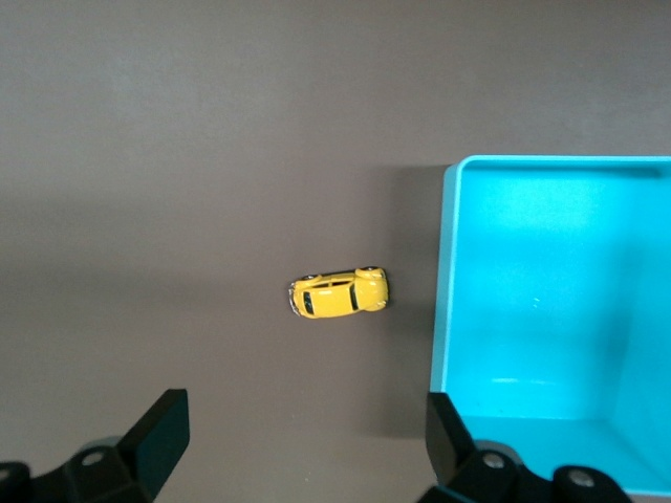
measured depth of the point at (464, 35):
39.9 centimetres
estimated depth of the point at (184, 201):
45.2 centimetres
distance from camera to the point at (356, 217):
44.7 centimetres
